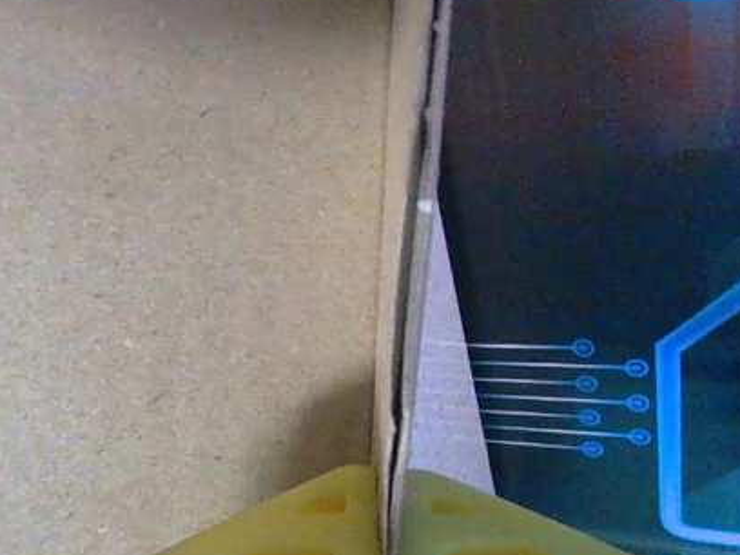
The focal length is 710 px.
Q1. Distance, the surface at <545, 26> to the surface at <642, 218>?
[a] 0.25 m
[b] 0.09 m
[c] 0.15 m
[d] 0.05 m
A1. [c]

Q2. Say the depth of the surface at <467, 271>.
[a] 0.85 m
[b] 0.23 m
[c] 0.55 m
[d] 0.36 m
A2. [c]

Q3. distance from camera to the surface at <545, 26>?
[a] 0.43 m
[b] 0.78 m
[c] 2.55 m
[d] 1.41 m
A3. [a]

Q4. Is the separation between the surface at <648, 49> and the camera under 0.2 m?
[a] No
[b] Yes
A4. [a]

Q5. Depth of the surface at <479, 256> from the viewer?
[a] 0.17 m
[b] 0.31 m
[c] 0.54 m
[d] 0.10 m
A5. [c]

